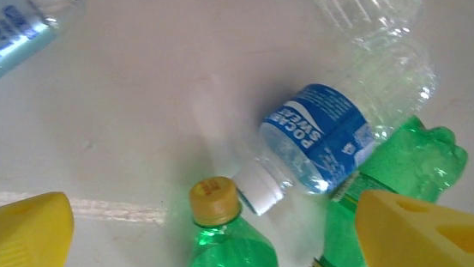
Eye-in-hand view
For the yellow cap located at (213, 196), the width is 2.8 centimeters.
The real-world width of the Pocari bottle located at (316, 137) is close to 5.9 centimeters.
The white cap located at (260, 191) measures 2.9 centimeters across.
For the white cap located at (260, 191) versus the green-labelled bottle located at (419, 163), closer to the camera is the white cap.
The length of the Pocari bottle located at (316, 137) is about 16.0 centimeters.
